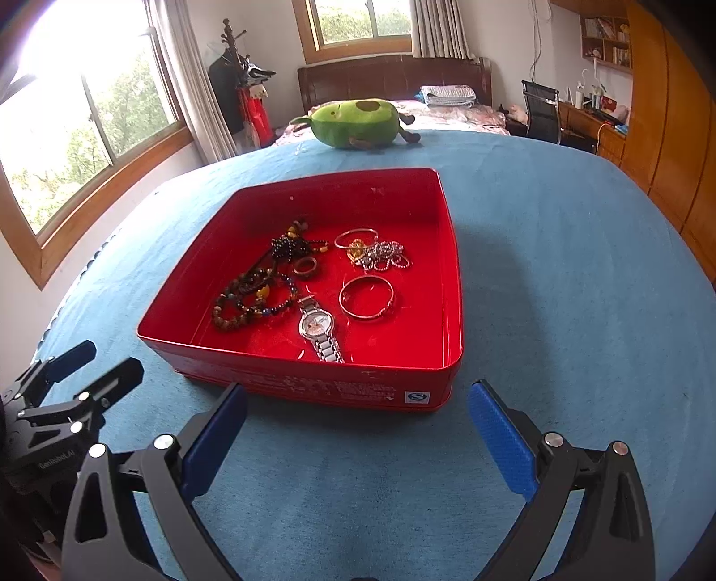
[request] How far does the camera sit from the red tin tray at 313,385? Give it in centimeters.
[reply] 16.1 cm.
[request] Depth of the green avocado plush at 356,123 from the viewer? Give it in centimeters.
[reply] 44.7 cm.
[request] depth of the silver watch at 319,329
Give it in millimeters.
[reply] 227 mm.
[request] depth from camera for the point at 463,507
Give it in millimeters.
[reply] 131 mm.
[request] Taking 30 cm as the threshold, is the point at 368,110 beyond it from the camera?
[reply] Yes.
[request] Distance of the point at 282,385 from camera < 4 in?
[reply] No.
